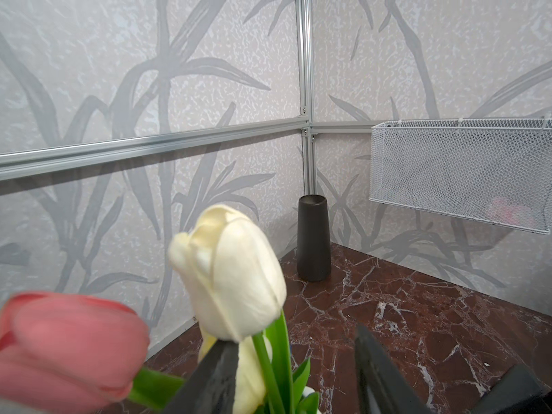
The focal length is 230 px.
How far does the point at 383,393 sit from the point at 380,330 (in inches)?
19.69

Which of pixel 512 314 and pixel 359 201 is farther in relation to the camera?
pixel 359 201

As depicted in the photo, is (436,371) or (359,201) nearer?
(436,371)

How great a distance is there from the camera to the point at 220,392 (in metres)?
0.077

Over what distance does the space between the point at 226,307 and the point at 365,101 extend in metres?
0.694

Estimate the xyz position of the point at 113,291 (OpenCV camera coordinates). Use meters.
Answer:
(-0.308, 0.150, 0.472)

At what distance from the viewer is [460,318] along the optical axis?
0.472 meters

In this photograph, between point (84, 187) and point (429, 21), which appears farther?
point (429, 21)

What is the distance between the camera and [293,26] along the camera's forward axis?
0.675m

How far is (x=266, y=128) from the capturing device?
2.058ft

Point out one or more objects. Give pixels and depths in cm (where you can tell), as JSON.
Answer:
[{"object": "tall black vase", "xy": [314, 243], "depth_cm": 59.3}, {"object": "pink tulip", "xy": [63, 343], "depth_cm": 8.4}, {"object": "white wire basket", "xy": [475, 172]}]

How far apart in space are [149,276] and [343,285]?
46.0 centimetres

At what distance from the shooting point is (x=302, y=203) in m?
0.576

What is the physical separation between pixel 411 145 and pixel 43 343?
0.671m

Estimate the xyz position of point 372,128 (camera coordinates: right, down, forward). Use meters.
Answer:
(0.245, -0.184, 0.563)

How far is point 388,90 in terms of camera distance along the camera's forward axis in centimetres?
59.2

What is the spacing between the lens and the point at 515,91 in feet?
1.410

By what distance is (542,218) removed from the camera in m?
0.380
